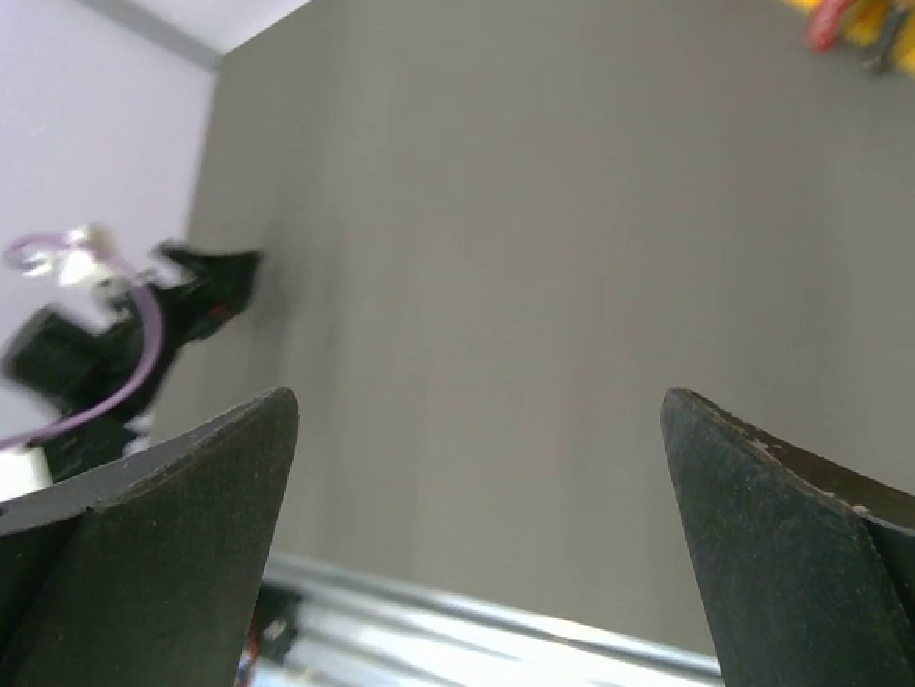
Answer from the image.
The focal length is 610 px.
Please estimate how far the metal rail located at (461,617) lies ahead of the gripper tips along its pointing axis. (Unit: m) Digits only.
0.043
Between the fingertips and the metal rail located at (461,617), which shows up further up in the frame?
the fingertips
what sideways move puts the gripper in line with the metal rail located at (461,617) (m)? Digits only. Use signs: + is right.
-0.020
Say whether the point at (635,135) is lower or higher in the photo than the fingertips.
higher
